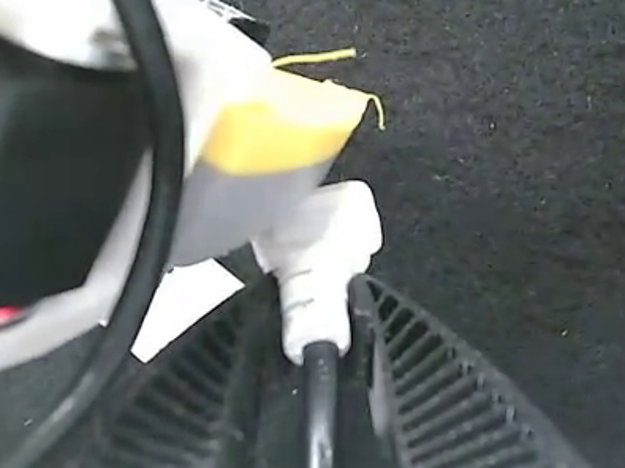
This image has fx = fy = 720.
(1) How far from pixel <532, 381> is pixel <386, 52> (inches)?
Solution: approximately 4.1 inches
(2) Which one is deeper in the image, pixel <386, 52> or pixel <242, 345>?
Solution: pixel <386, 52>
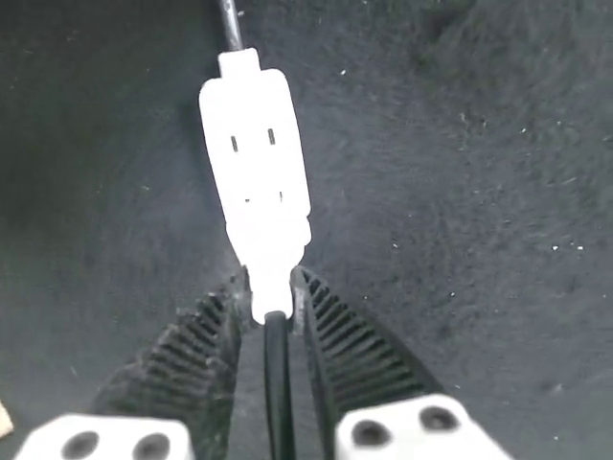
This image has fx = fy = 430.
(3) How far from pixel <133, 126> is pixel <406, 421> (inches)?
Solution: approximately 5.1 inches
(4) Which one is deeper in the image, pixel <126, 280> or pixel <489, 45>?
Solution: pixel <126, 280>
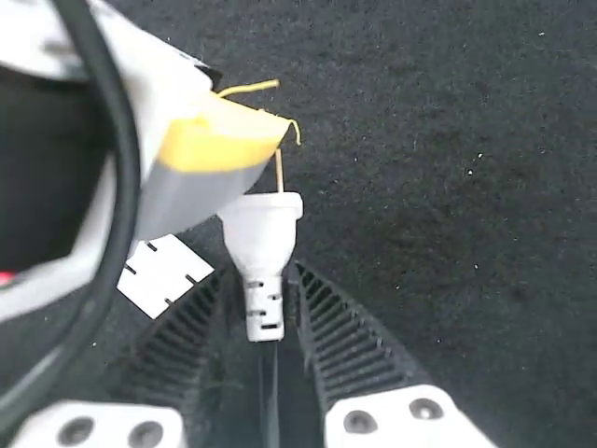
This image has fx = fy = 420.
(5) How far from pixel <212, 394> is pixel <348, 26> (inches)?
Solution: approximately 7.6 inches
(6) Which one is deeper in the image, pixel <159, 386> or pixel <465, 279>?
Solution: pixel <465, 279>
